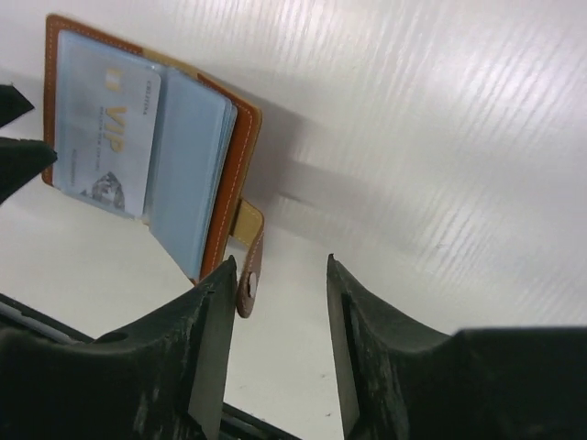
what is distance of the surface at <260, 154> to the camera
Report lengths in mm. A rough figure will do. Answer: 197 mm.
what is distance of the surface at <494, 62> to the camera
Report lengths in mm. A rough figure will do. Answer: 156 mm.
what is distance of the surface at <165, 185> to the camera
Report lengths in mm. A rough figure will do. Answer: 196 mm.
